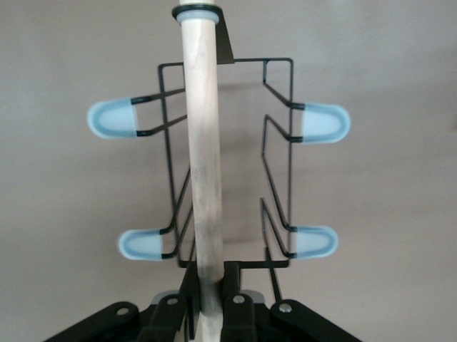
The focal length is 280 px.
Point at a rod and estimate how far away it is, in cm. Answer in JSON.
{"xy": [198, 31], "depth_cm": 10.8}
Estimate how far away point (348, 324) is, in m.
0.485
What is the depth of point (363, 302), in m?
0.471
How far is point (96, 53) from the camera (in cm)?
38.3
